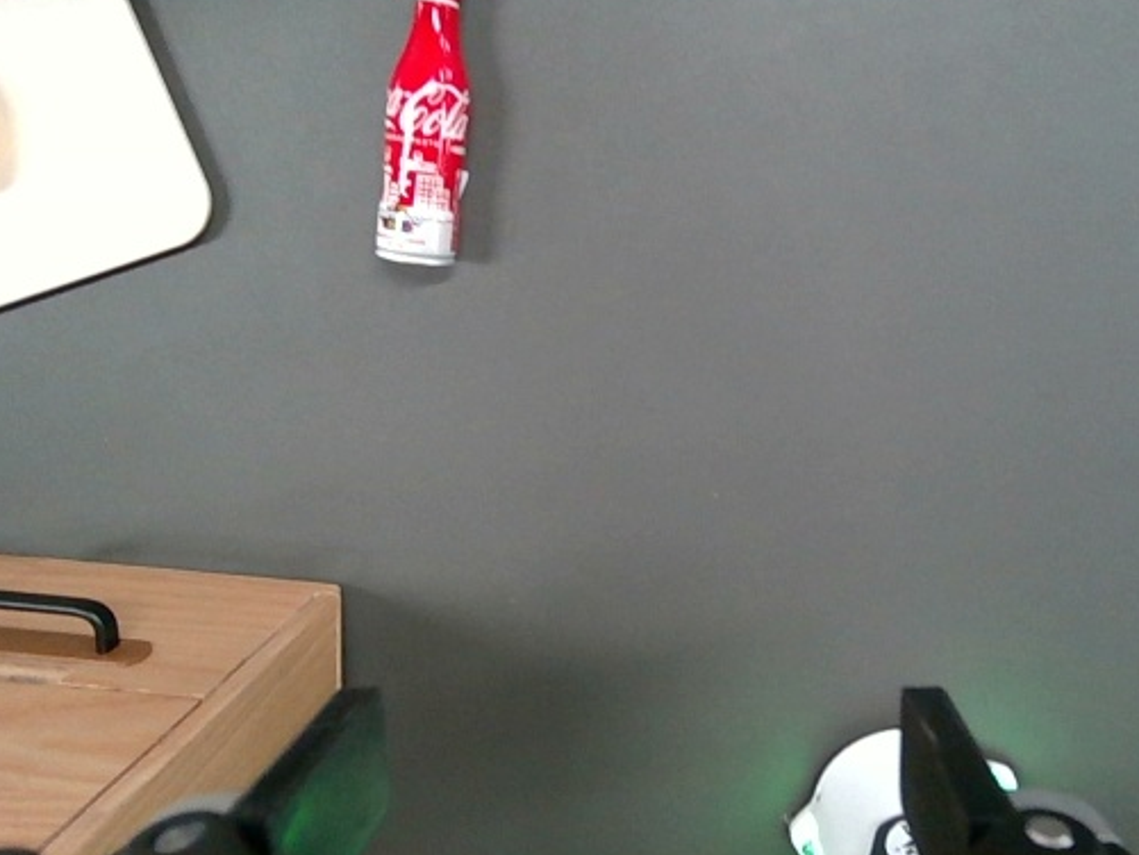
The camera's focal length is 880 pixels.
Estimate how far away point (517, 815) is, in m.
0.712
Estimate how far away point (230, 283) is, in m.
0.616
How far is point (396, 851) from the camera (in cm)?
72.0
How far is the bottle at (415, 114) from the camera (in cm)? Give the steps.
True size ≈ 4.9 cm
Opposite edges: (387, 112), (467, 118)
Size in the image = √((467 - 387)² + (118 - 112)²) = 80 px
Depth = focal length × true size / size in the image = 880 × 4.9 / 80 = 53.9 cm
